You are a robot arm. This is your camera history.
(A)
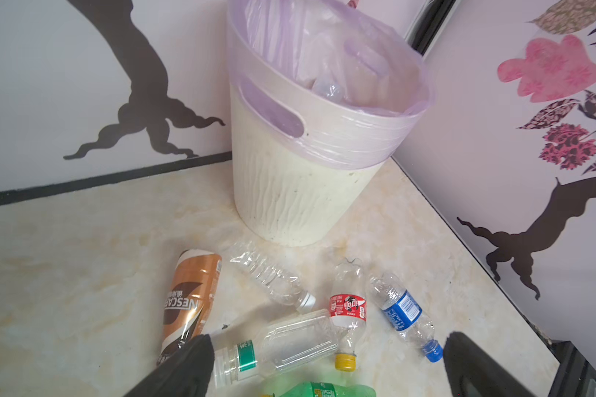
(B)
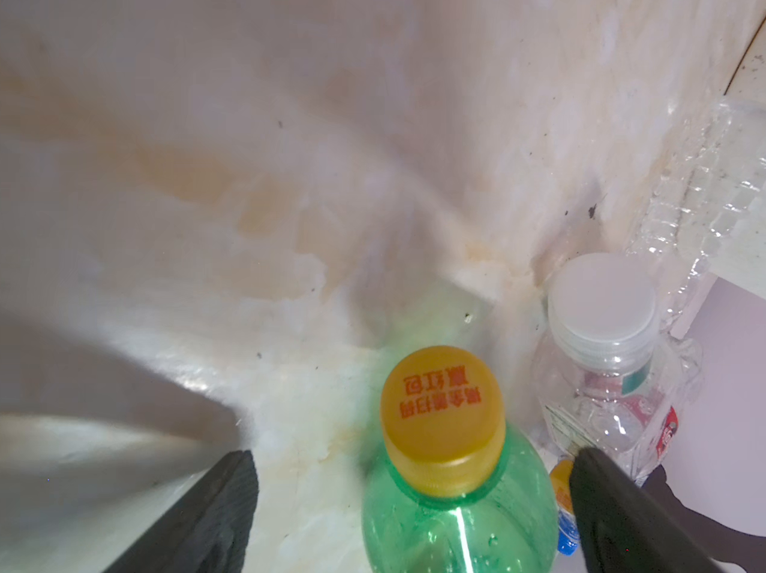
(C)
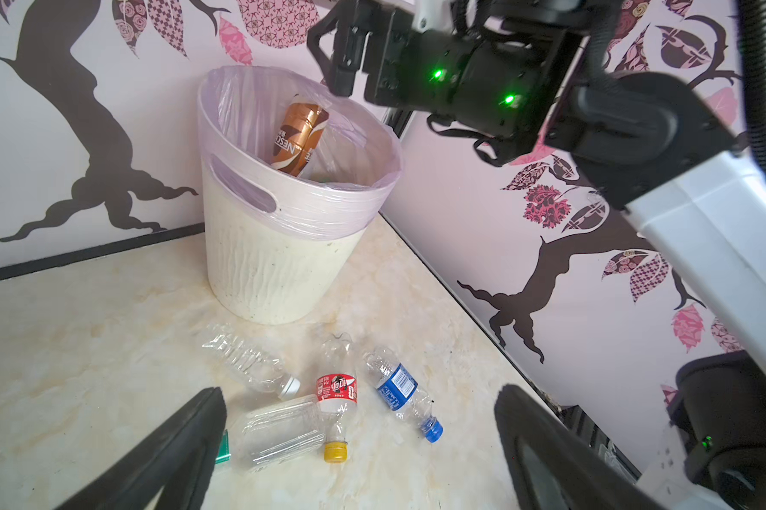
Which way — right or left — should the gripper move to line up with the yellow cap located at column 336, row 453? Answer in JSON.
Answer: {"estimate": "left"}
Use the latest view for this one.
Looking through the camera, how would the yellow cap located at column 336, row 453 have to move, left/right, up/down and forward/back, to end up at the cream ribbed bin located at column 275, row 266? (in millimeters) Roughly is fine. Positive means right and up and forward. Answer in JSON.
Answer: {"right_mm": -78, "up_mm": 225, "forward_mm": 0}
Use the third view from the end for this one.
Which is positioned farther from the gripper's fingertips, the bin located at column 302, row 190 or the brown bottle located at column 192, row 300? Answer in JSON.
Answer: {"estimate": "brown bottle"}
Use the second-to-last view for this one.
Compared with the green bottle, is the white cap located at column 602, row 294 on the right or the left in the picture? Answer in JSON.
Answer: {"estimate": "right"}
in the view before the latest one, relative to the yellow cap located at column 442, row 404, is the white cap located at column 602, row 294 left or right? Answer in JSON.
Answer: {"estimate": "right"}
